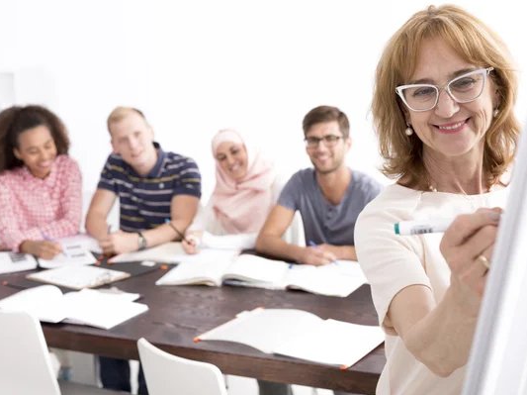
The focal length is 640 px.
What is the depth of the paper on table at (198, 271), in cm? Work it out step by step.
Opposite edges: (155, 282), (222, 282)
Actual span ≈ 23.6 cm
Span in pixels = 222 − 155 = 67 px
Depth = focal length × actual span / span in pixels = 640 × 23.6 / 67 = 225.4 cm
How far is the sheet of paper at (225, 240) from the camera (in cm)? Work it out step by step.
Opposite edges: (200, 240), (255, 242)
Actual span ≈ 23.3 cm
Span in pixels = √((255 − 200)² + (242 − 240)²) = 55 px
Depth = focal length × actual span / span in pixels = 640 × 23.3 / 55 = 271.1 cm
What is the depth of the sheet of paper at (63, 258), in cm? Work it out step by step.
Opposite edges: (37, 260), (94, 255)
Actual span ≈ 23.4 cm
Span in pixels = √((94 − 37)² + (260 − 255)²) = 57 px
Depth = focal length × actual span / span in pixels = 640 × 23.4 / 57 = 262.7 cm
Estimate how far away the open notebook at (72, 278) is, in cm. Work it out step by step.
Opposite edges: (26, 277), (129, 277)
Actual span ≈ 37.8 cm
Span in pixels = 129 − 26 = 103 px
Depth = focal length × actual span / span in pixels = 640 × 37.8 / 103 = 234.9 cm
